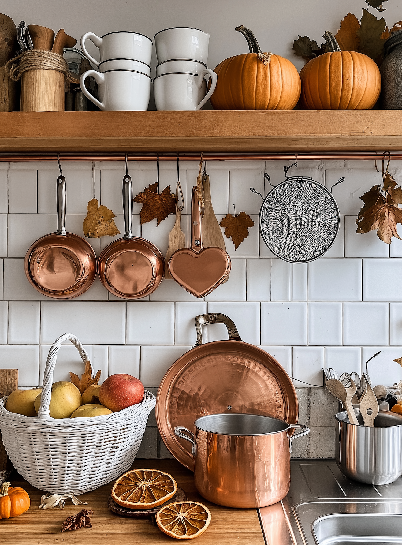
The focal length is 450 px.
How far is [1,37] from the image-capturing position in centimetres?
106

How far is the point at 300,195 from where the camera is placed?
1135mm

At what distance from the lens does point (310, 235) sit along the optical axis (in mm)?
1124

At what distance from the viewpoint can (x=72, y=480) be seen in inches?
37.8

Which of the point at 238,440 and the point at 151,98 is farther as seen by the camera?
the point at 151,98

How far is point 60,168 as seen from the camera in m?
1.17

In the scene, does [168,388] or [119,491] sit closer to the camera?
[119,491]

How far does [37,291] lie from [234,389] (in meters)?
0.59

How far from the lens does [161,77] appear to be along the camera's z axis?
1002 millimetres

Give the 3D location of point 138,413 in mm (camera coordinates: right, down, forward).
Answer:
(-140, 319, 1013)

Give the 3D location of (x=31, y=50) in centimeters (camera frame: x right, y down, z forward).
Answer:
(-39, -50, 102)

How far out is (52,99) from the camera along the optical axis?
1029 millimetres

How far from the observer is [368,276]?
1213 millimetres

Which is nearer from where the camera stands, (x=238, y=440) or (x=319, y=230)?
(x=238, y=440)

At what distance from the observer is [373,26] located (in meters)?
1.11

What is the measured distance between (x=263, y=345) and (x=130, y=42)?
0.81 m

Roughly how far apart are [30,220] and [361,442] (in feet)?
3.28

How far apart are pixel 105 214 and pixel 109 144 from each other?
20 cm

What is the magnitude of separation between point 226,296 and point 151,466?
48 cm

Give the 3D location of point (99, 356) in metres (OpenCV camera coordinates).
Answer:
(-0.28, 0.23, 1.22)

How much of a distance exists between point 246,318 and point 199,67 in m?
0.63
